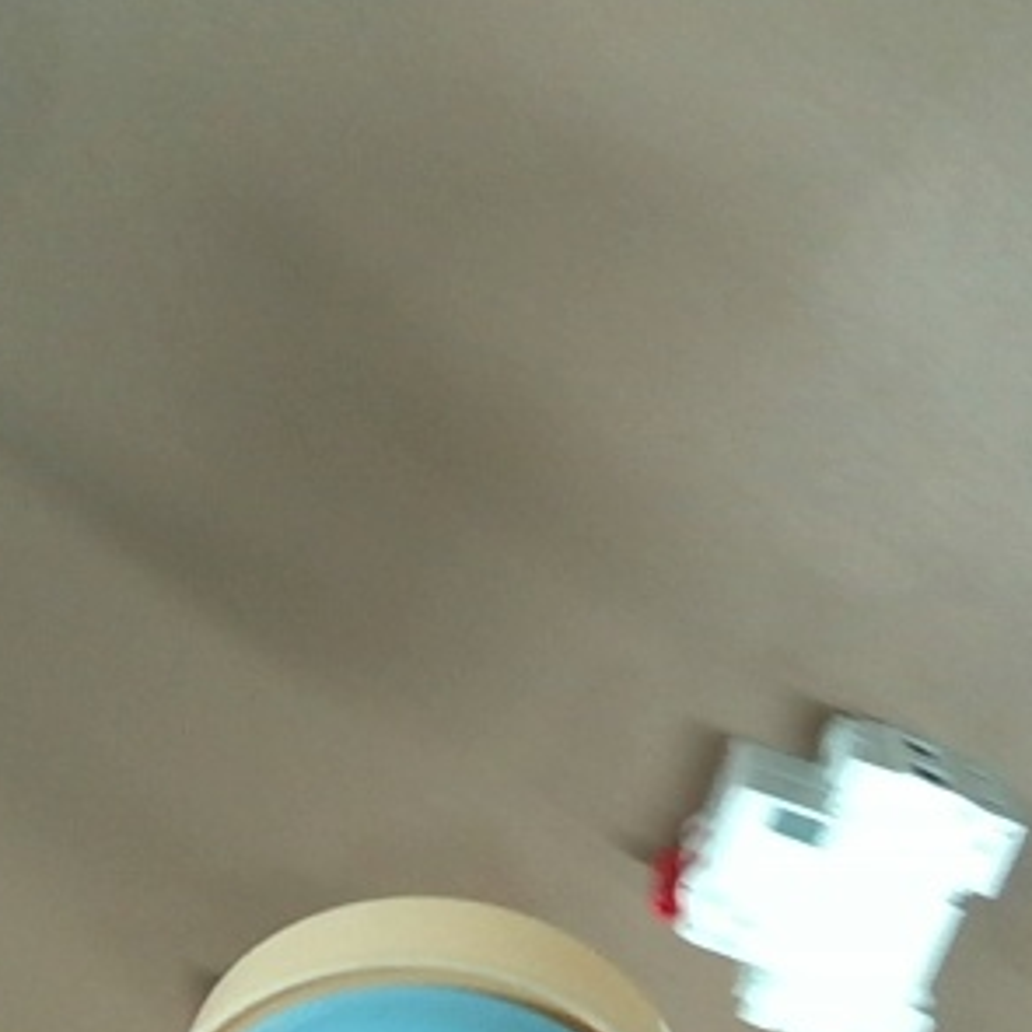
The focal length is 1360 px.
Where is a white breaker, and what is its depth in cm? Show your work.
Location: (830, 876)
Edges: (764, 1026), (905, 733)
Apparent size = √((905 − 764)² + (1026 − 733)²) = 325 px
Actual size ≈ 8.3 cm
Distance = focal length × actual size / apparent size = 1360 × 8.3 / 325 = 34.7 cm
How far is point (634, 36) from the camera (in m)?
0.32
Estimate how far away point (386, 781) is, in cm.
37.9
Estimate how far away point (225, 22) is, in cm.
33.0
